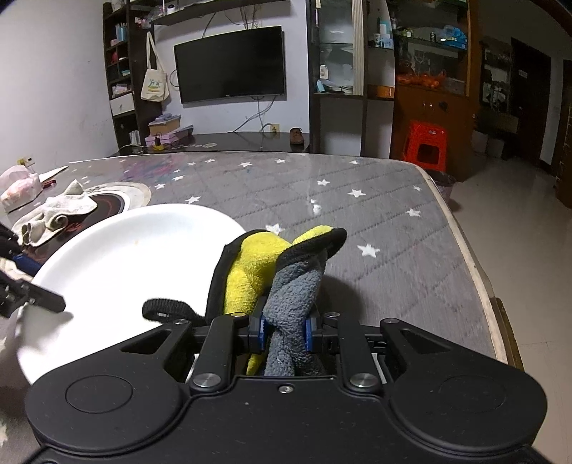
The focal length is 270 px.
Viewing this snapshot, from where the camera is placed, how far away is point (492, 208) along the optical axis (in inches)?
66.05

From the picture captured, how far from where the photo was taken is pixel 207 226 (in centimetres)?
24.0

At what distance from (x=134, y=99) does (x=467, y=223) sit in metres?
2.941

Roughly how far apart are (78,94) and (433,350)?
2798 millimetres

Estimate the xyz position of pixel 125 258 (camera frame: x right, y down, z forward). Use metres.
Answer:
(-0.164, 0.023, 0.238)

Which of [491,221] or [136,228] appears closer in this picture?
[136,228]

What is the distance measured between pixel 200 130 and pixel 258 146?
2.975 feet

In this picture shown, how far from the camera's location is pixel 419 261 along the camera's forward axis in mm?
243

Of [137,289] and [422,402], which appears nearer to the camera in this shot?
[422,402]

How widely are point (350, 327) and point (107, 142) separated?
2896mm

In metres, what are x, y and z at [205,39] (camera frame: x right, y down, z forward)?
(-0.708, -1.744, 1.804)

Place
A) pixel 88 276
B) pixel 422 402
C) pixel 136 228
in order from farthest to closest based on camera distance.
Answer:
pixel 136 228, pixel 88 276, pixel 422 402

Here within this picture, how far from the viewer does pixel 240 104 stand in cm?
215.4

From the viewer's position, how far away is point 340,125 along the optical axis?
193.8 centimetres

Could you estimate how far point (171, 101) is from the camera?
225.1cm

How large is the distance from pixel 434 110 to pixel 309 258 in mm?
2262

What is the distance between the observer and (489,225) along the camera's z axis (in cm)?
147.7

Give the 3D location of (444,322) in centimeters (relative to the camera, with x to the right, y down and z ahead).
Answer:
(12.7, 6.9, 17.9)

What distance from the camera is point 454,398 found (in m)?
0.042

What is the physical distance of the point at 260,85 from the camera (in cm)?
199.7

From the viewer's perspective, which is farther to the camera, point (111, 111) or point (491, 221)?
point (111, 111)

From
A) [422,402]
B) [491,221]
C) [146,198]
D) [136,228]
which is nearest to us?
[422,402]

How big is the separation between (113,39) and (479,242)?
3.522 m
